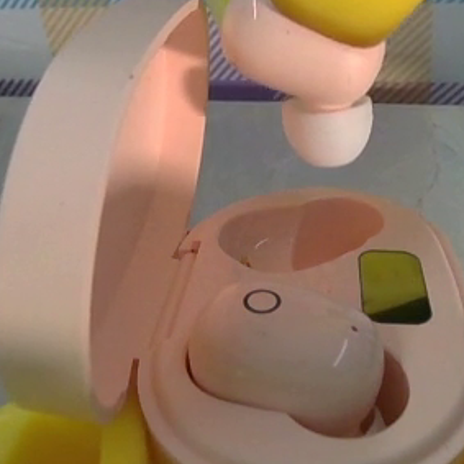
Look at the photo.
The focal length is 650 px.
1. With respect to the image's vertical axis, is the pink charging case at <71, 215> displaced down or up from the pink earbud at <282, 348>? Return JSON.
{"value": "up"}
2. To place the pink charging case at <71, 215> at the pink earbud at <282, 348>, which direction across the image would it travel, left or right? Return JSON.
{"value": "right"}
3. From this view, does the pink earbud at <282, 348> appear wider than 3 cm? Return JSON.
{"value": false}
